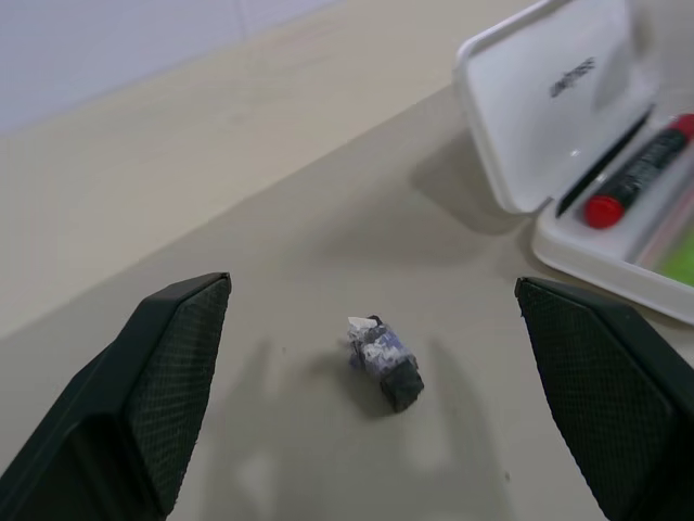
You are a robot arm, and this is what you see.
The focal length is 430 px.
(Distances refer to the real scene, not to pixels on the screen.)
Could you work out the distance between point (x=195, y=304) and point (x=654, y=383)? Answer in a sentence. Point (x=195, y=304) and point (x=654, y=383) are 7.7 centimetres apart.
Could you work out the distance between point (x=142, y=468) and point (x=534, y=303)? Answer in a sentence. Point (x=142, y=468) and point (x=534, y=303) are 8.3 centimetres apart.
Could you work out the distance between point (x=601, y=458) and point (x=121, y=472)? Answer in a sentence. Point (x=601, y=458) and point (x=121, y=472) are 7.6 centimetres apart.
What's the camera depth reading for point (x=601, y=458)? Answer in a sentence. Point (x=601, y=458) sits 7.1 centimetres from the camera.
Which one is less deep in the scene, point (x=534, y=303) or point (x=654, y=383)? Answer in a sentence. Of point (x=534, y=303) and point (x=654, y=383), the shallower in depth is point (x=654, y=383).
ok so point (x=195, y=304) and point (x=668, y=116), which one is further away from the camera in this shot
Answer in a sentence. Of the two, point (x=195, y=304) and point (x=668, y=116), the farther is point (x=668, y=116).
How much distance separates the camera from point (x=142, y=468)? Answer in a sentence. From where the picture was taken, point (x=142, y=468) is about 6.2 centimetres away.
